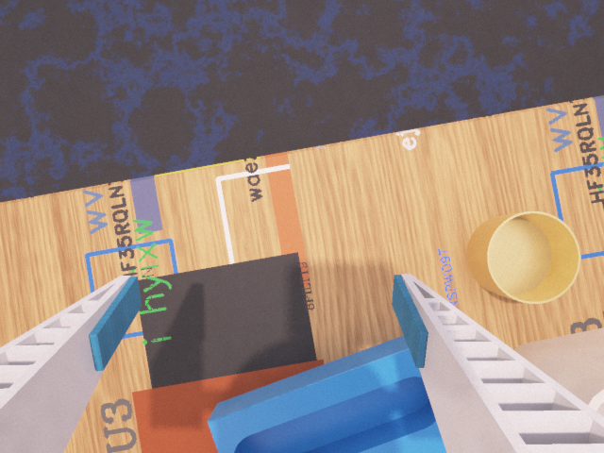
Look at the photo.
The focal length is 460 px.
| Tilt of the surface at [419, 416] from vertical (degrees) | 0 degrees |
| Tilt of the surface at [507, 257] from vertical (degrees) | 90 degrees |
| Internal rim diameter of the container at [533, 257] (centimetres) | 4.5 cm |
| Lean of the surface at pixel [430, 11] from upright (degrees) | 90 degrees |
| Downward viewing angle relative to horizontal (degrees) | 88 degrees |
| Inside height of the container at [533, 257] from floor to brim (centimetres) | 2.5 cm |
